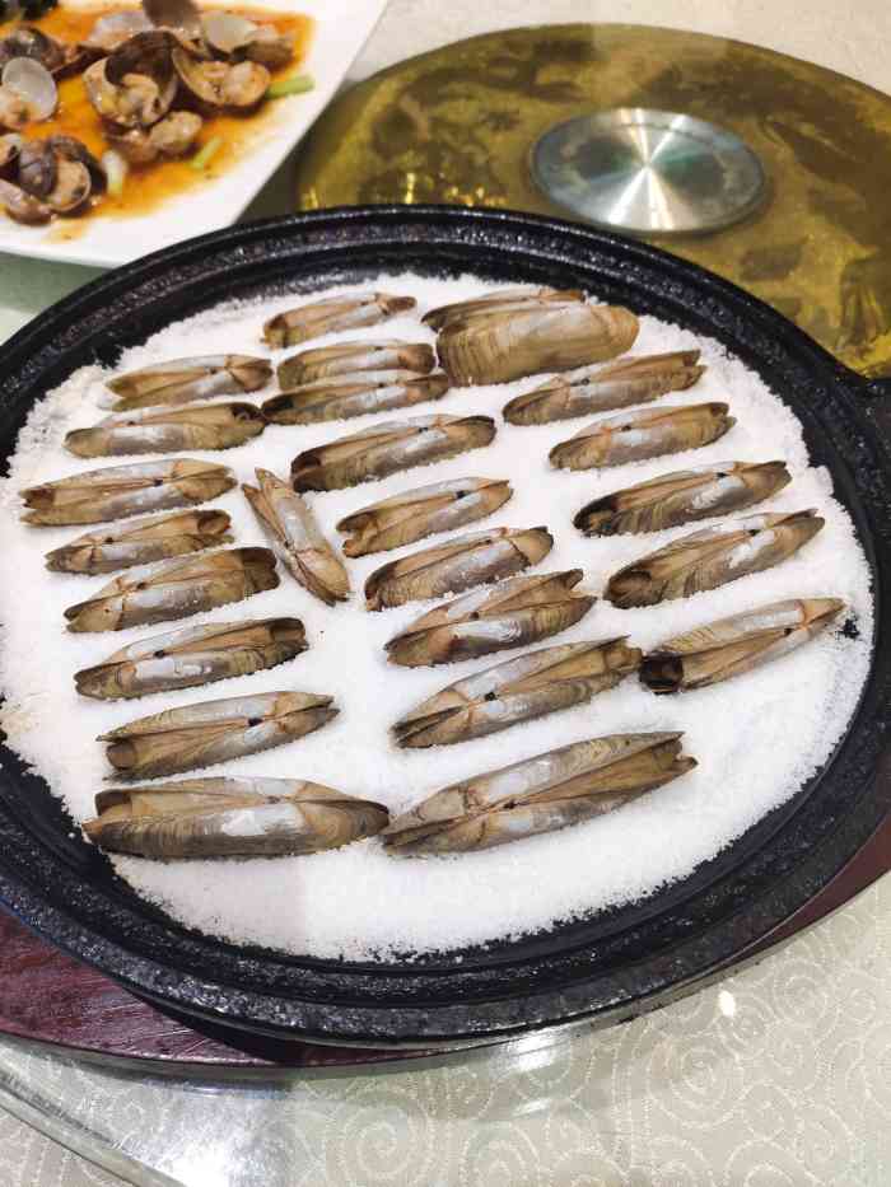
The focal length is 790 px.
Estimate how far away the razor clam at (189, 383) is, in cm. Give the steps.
Opposite edges: (108, 392), (272, 366)
True size ≈ 5.6 cm
Size in the image = √((272 − 108)² + (392 − 366)²) = 166 px
Depth = focal length × true size ÷ size in the image = 790 × 5.6 ÷ 166 = 26.7 cm
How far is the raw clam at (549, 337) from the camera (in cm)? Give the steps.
Opposite edges: (437, 358), (637, 318)
True size ≈ 7.2 cm
Size in the image = √((637 − 437)² + (358 − 318)²) = 204 px
Depth = focal length × true size ÷ size in the image = 790 × 7.2 ÷ 204 = 27.9 cm
